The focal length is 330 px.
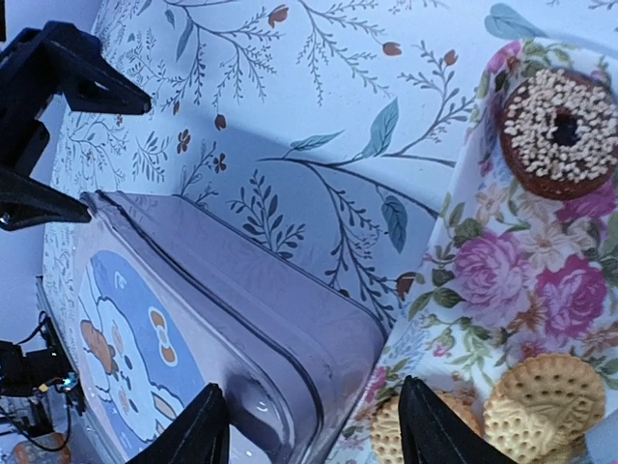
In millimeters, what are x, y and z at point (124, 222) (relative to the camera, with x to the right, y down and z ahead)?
(-87, -3, 137)

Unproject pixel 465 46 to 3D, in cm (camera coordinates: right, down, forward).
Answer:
(6.5, -7.6, 11.2)

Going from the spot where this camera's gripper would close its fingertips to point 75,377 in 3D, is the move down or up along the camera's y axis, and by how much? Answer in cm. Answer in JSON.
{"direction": "down", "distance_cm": 17.5}

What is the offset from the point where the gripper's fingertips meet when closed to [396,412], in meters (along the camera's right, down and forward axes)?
(0.033, 0.021, 0.022)

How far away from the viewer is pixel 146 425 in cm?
14.0

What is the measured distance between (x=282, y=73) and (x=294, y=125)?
0.107ft

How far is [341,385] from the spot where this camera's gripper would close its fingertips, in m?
0.010

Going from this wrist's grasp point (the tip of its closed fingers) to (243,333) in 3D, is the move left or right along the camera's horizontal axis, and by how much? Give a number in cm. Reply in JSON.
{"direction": "left", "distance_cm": 2.2}

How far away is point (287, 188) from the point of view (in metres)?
0.162

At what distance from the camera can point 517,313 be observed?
4.03 inches

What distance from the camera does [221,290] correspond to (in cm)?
11.2

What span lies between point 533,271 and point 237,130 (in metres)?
0.165

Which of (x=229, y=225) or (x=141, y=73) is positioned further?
(x=141, y=73)

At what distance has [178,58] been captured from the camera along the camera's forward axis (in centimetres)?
22.1

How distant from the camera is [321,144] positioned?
0.496 feet

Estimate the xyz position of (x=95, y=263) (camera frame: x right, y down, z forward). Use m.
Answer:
(-0.116, 0.018, 0.151)

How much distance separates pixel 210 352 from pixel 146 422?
93 mm

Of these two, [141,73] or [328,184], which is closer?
[328,184]

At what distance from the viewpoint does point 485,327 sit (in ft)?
0.357

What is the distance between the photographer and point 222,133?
18.8 cm

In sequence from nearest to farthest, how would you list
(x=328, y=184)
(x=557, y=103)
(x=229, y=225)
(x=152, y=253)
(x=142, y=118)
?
1. (x=557, y=103)
2. (x=152, y=253)
3. (x=328, y=184)
4. (x=229, y=225)
5. (x=142, y=118)

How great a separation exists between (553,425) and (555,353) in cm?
2.7

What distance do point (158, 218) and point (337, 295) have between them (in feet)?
0.311

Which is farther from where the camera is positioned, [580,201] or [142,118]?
[142,118]

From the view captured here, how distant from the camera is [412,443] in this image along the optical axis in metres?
0.083

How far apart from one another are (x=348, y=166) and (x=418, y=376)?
9.6cm

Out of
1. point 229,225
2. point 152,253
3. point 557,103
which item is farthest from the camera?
point 229,225
